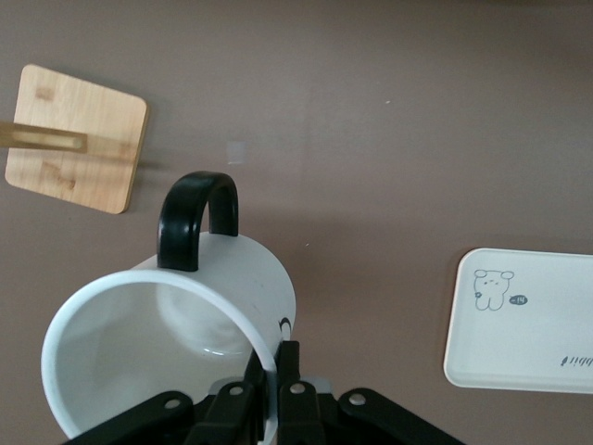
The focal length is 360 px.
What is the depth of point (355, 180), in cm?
49.9
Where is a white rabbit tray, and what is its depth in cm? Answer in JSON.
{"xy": [522, 324], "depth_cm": 54.0}
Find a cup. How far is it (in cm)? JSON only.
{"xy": [163, 324], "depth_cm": 19.7}
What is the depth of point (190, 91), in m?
0.47
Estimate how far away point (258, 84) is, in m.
0.47
